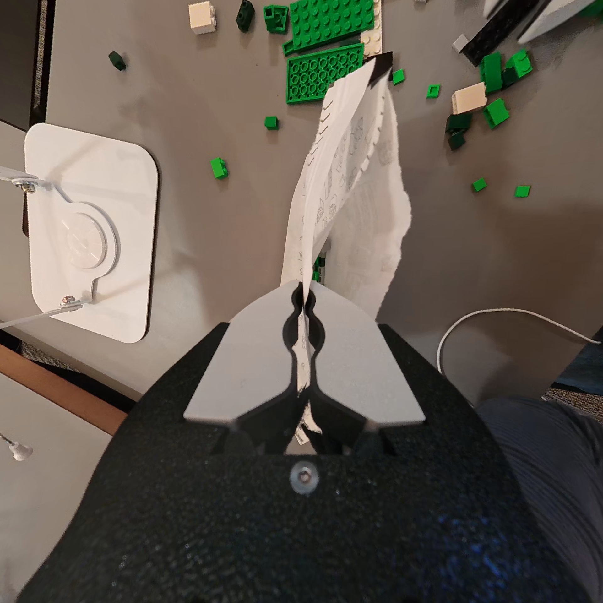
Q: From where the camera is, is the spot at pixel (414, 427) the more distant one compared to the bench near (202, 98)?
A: nope
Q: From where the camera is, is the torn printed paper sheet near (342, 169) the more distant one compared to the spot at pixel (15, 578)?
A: nope
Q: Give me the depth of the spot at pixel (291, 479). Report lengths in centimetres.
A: Estimated at 5.0 centimetres.
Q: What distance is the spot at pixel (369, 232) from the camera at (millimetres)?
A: The depth is 129 millimetres.
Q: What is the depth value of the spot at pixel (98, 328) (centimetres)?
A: I'd say 32.2 centimetres.
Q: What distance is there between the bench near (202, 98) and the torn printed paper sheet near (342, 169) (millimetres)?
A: I'd say 213 millimetres.
